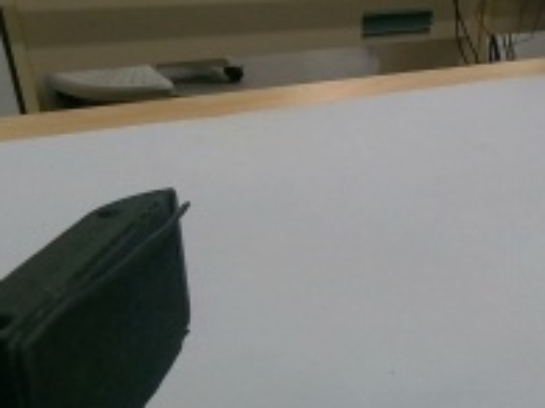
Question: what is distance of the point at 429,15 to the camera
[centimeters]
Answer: 161

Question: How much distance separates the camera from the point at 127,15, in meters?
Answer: 1.42

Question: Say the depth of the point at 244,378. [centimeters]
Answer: 23

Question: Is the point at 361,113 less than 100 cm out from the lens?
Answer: Yep.

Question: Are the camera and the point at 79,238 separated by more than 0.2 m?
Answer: Nope.

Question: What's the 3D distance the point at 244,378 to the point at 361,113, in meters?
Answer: 0.26

